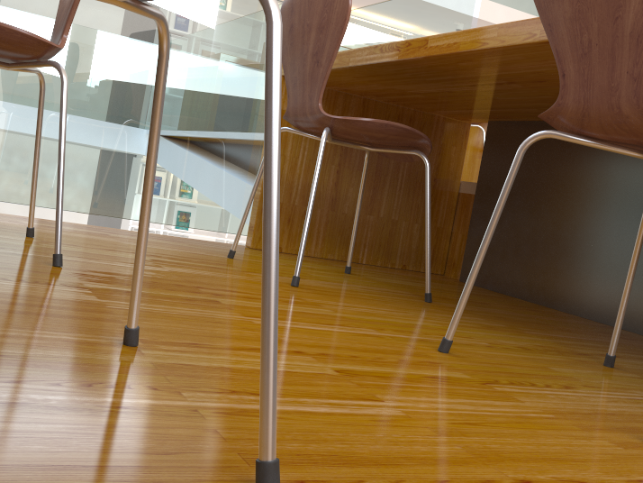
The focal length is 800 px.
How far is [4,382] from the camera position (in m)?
0.70

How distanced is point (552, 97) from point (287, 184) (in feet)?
2.95

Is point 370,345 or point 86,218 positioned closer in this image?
point 370,345

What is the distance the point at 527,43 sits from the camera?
149 cm

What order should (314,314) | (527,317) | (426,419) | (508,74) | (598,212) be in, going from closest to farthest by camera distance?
(426,419) → (314,314) → (508,74) → (527,317) → (598,212)

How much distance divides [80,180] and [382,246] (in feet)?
3.40

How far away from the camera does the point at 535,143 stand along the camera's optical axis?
8.20ft

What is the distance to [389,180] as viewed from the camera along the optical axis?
2.74 metres

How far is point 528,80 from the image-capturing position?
1.86 meters

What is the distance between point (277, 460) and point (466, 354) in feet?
2.52

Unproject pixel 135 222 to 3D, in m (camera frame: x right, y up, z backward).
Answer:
(-2.00, 0.21, -8.56)

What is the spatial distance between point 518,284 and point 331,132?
0.91 metres

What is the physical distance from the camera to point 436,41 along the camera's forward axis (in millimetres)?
1759

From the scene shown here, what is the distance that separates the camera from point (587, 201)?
89.9 inches

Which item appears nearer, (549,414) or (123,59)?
(549,414)

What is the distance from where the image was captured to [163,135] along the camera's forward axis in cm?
239

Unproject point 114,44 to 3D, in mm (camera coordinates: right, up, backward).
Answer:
(-598, 570, -2279)

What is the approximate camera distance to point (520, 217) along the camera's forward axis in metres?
2.52

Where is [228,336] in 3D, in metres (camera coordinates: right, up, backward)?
(-0.13, -0.13, -1.08)

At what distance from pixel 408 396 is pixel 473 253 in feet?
6.00

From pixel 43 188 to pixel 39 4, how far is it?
20.1 inches

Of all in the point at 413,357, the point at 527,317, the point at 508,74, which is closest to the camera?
the point at 413,357

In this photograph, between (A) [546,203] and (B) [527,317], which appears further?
(A) [546,203]
